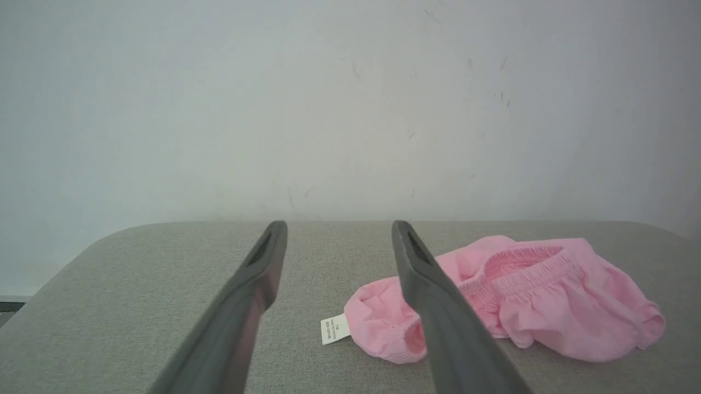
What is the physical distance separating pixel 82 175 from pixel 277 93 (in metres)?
0.42

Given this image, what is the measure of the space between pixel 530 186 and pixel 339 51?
51.6 centimetres

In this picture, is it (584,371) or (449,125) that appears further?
(449,125)

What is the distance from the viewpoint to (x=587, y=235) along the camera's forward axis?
45.6 cm

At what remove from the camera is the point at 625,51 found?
1.586 feet

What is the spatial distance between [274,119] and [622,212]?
2.921ft

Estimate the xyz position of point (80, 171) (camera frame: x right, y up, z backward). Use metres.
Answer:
(-0.525, 0.038, -0.505)

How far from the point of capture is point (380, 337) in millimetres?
214

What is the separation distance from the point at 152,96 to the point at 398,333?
0.53m

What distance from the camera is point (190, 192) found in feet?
1.80

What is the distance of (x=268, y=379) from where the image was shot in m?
0.21

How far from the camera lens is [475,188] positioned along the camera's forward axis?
605mm

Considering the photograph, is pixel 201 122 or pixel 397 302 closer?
pixel 397 302

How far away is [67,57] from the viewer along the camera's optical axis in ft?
1.36

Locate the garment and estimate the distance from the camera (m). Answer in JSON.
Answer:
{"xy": [547, 306], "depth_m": 0.216}

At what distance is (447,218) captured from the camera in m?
0.64

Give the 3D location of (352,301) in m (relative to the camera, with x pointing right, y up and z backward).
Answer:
(0.003, -0.107, -0.261)

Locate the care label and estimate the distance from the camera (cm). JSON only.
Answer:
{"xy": [334, 330], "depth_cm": 25.4}

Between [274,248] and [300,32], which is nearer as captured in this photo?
[274,248]
